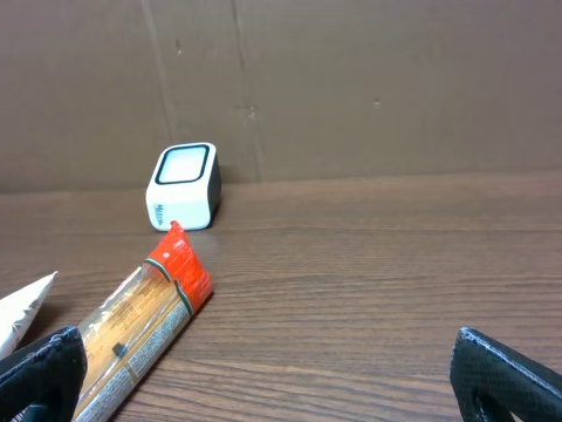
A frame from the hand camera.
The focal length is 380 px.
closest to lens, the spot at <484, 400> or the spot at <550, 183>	The spot at <484, 400>.
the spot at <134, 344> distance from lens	11.4 inches.
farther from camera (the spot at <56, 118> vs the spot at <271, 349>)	The spot at <56, 118>.
